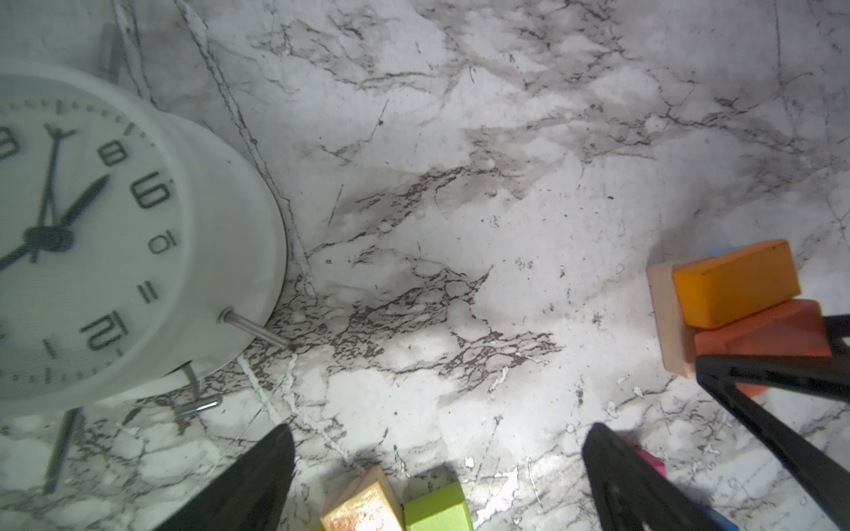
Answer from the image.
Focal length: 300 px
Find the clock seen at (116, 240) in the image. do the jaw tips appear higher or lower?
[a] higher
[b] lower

b

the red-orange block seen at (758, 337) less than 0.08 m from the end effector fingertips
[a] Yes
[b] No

b

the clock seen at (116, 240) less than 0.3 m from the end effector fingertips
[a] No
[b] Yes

b

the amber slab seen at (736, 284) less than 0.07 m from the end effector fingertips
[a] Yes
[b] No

b

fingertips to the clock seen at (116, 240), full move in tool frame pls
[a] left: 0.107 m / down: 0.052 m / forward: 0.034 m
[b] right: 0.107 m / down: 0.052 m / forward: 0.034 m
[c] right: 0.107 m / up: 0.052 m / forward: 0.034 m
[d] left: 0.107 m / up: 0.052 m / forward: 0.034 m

d

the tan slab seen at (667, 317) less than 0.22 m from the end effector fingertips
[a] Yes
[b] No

a

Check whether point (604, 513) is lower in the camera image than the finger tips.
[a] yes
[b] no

a

